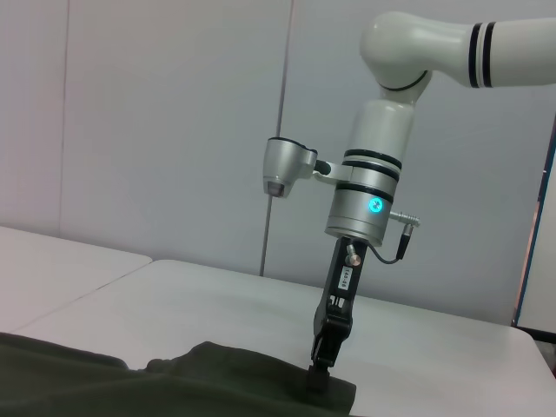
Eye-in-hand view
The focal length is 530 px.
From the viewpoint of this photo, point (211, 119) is 83.3 cm away.
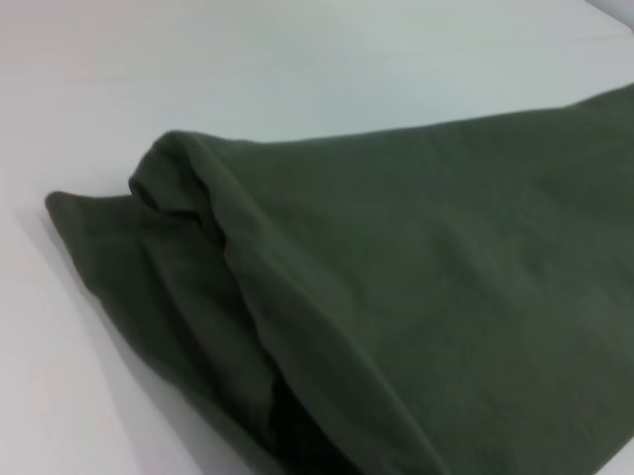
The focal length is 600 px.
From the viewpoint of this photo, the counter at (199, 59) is 45.4 cm away.
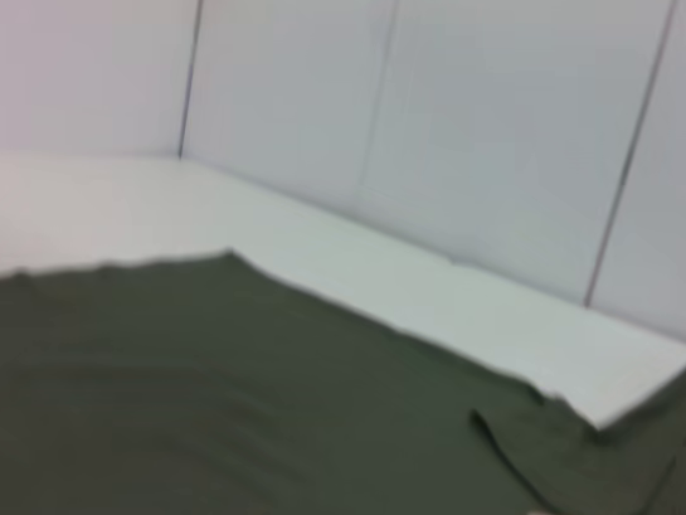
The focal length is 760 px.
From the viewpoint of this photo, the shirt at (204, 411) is 50.5 cm away.
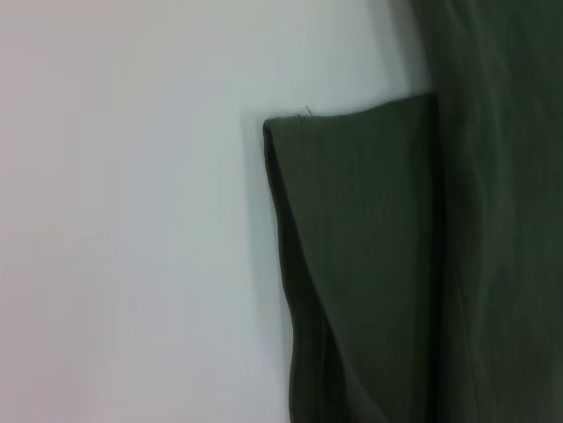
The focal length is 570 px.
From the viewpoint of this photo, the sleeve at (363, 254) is 21.1 cm away.
